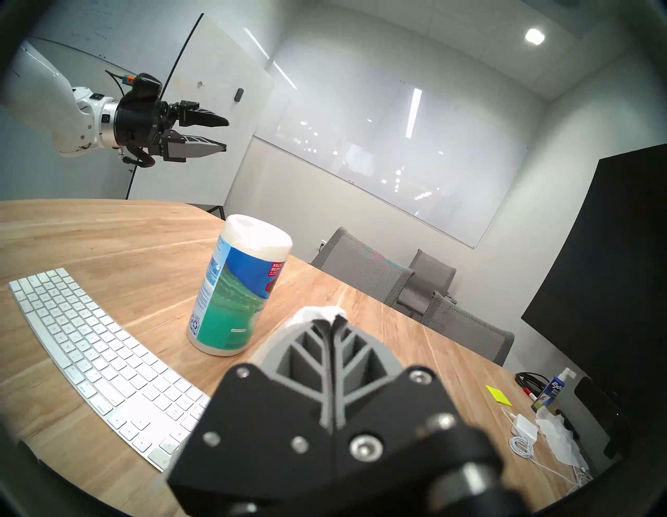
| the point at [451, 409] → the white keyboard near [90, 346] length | 41 centimetres. |
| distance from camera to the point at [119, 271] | 44 centimetres. |
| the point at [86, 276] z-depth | 38 centimetres. |
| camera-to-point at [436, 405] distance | 6 centimetres. |
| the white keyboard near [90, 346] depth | 27 centimetres. |
